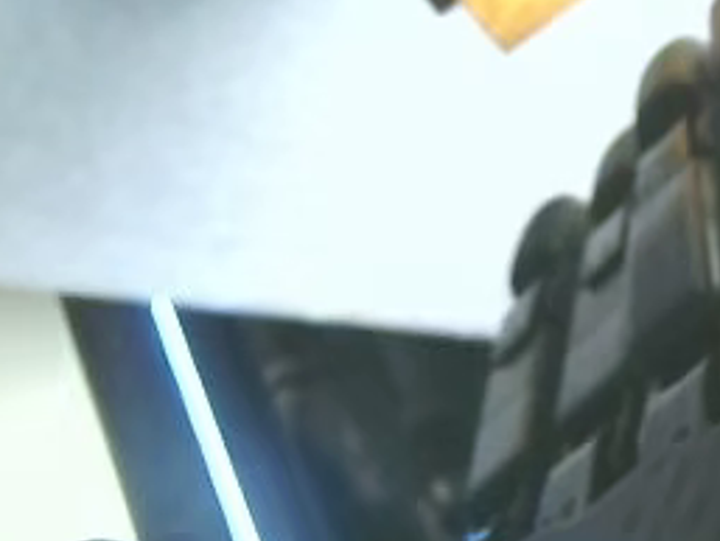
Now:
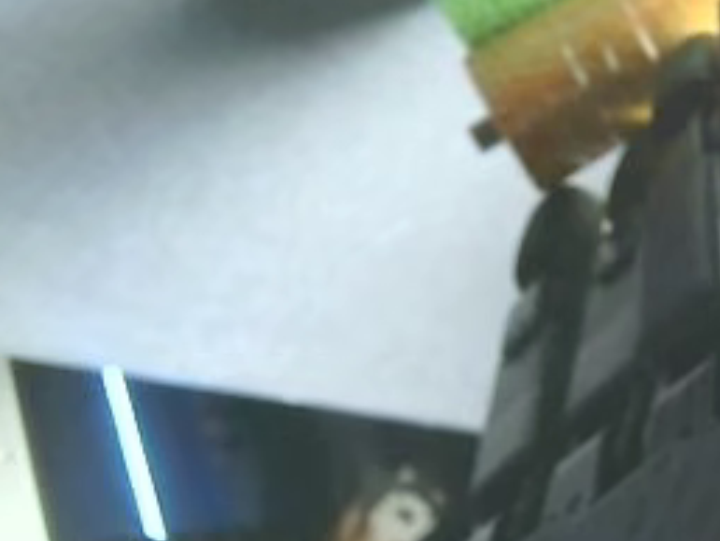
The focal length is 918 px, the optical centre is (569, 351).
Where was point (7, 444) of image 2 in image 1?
[69, 386]
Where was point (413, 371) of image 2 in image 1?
[438, 279]
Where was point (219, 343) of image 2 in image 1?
[233, 261]
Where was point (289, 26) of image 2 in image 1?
out of view
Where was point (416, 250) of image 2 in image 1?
[421, 149]
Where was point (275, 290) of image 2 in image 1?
[280, 201]
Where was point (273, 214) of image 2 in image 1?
[262, 120]
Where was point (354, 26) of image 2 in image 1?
out of view
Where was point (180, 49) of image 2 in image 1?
out of view
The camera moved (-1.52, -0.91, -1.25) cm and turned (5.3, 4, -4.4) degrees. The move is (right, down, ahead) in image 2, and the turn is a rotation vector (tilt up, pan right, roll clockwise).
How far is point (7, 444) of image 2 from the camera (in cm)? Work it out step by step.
Same point in image 1: (69, 386)
Lens distortion: small
Corrected for the turn = (69, 386) rotated by (-5.3, -4, 4.4) degrees = (-26, 432)
Shift in x = -26 - 7 = -33 px
Pixels from centre = -26 - 569 = -595 px
Depth = (focal length · move right - pixels from centre · move ahead) / shift = (918 · (-1.52) - (-595) · (-1.25)) / (-33) = (-1395.36 - 743.75) / (-33) = -2139.11 / (-33) = 64.8 cm
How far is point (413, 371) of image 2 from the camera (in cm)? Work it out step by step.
Same point in image 1: (438, 279)
Lens distortion: small
Corrected for the turn = (438, 279) rotated by (-5.3, -4, 4.4) degrees = (375, 351)
Shift in x = 375 - 413 = -38 px
Pixels from centre = 375 - 569 = -194 px
Depth = (focal length · move right - pixels from centre · move ahead) / shift = (918 · (-1.52) - (-194) · (-1.25)) / (-38) = (-1395.36 - 242.5) / (-38) = -1637.86 / (-38) = 43.1 cm
